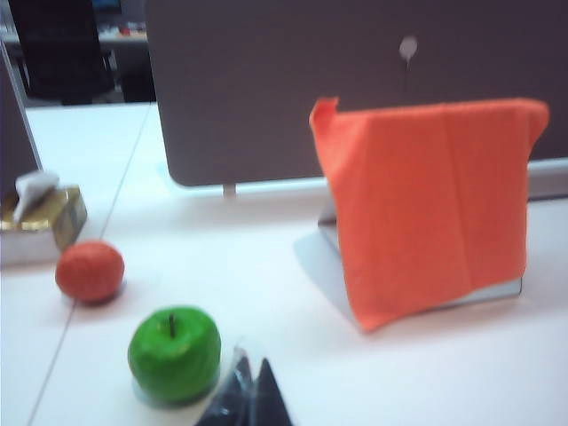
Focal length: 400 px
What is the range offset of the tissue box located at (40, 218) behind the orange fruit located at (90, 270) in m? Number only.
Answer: 0.093
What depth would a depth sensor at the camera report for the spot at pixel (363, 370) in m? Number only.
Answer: 0.403
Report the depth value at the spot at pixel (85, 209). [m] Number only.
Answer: 0.652
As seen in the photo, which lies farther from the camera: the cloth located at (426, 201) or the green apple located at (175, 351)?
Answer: cloth
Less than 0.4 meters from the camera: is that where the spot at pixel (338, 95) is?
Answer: no
